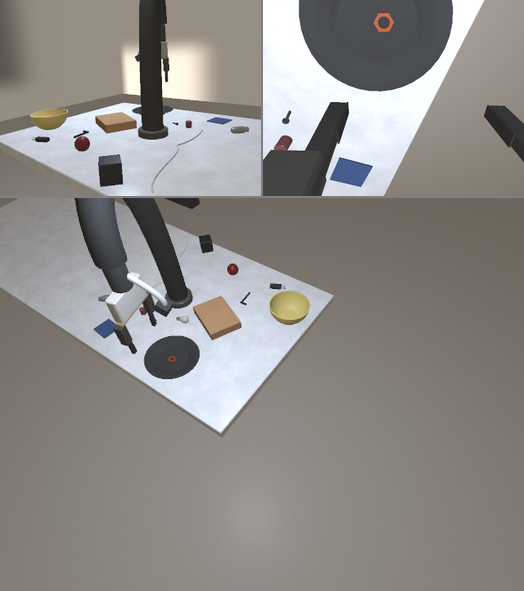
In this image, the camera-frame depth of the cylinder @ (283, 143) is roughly 265 millimeters.
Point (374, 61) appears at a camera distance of 216 millimeters.
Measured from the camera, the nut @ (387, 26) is 187 millimeters away.
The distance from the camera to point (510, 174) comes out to 1944 millimeters.
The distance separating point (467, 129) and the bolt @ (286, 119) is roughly 1549 millimeters.
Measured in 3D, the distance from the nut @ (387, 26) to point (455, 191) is 2245 millimeters.
